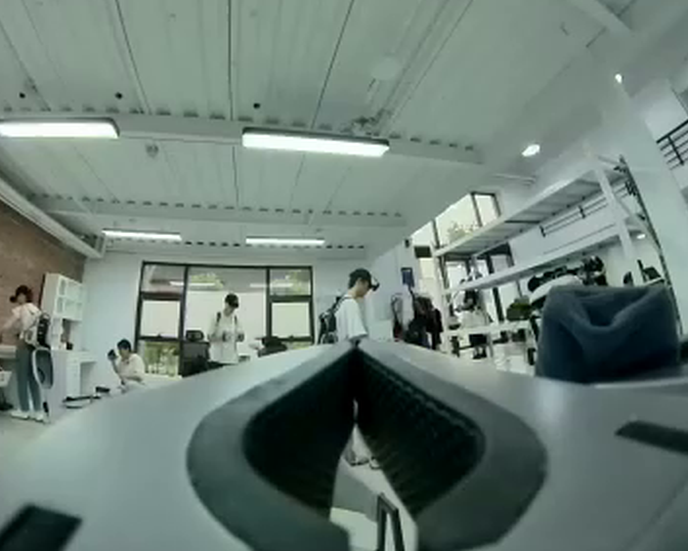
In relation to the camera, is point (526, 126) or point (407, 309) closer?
point (526, 126)

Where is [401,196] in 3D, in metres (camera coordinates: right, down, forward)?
(0.825, -1.101, 4.016)

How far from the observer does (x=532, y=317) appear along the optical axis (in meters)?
1.981

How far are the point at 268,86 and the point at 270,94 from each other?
8.4cm

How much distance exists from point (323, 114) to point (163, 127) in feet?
4.510

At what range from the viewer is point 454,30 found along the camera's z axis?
1435 millimetres

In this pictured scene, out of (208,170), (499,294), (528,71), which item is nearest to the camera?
(528,71)

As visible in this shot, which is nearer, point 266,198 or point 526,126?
point 526,126

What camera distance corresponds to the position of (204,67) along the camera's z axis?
1612 millimetres

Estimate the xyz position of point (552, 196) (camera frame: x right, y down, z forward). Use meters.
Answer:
(1.500, -0.494, 1.795)

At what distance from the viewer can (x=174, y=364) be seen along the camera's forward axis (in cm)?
483.6

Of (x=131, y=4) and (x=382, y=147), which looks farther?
(x=382, y=147)

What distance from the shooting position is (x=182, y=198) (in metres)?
3.579

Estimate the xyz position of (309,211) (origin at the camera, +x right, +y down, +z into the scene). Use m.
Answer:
(-0.518, -0.939, 4.331)

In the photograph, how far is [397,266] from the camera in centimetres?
664.8

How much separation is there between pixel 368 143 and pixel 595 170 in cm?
160.6

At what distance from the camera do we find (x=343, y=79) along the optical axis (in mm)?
1862

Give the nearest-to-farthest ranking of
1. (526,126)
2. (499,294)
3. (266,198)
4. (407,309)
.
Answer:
(526,126) → (266,198) → (407,309) → (499,294)

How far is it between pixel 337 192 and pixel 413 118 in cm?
160.2

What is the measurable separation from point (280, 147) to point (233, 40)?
862 mm

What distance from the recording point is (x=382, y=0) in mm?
1237

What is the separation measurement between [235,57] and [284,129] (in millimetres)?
631

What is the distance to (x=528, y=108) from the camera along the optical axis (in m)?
2.221
